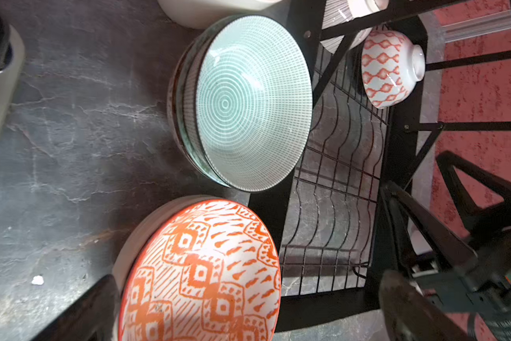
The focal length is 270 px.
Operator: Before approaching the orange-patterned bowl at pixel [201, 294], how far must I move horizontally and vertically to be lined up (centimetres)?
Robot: Left 3.6 centimeters; down 11.4 centimeters.
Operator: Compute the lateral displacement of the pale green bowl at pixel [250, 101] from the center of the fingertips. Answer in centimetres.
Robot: Right 0.4 centimeters.
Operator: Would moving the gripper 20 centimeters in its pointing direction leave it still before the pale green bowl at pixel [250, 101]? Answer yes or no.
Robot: No.
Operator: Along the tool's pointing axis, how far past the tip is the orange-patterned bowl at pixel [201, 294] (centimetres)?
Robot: 7.6 centimeters.
